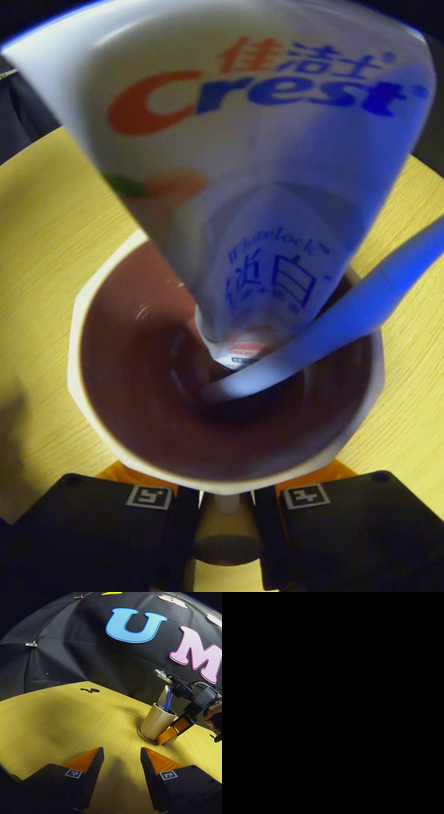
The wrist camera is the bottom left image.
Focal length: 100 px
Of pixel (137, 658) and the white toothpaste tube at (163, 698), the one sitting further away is pixel (137, 658).
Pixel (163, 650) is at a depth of 0.382 m.
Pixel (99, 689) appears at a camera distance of 0.568 m.
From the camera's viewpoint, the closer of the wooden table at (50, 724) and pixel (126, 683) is the wooden table at (50, 724).
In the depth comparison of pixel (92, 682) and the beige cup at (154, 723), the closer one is the beige cup at (154, 723).
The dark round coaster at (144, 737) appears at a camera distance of 0.259 m.
